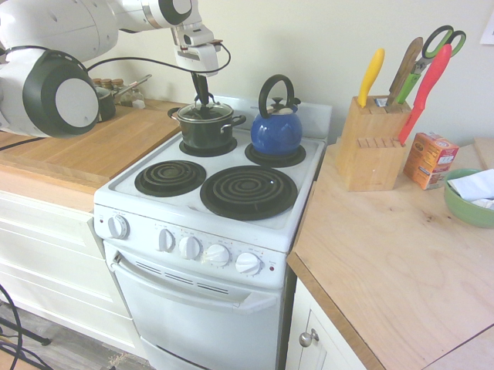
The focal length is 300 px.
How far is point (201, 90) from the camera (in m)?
0.870
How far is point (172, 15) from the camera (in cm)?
66.8
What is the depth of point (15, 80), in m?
0.397
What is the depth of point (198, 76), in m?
0.841
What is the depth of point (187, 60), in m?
0.841
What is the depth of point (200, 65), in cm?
78.6
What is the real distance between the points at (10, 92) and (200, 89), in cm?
52.9
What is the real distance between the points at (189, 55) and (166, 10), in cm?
16.9
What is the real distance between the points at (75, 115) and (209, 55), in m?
0.437
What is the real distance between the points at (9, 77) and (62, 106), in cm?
8.1
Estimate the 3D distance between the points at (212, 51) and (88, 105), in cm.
42.4
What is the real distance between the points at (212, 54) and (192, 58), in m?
0.076
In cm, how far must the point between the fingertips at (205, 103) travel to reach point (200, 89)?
5.1
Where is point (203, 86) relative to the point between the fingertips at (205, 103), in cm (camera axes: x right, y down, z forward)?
-0.1, -3.7, -4.4
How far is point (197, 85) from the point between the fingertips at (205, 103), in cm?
5.8
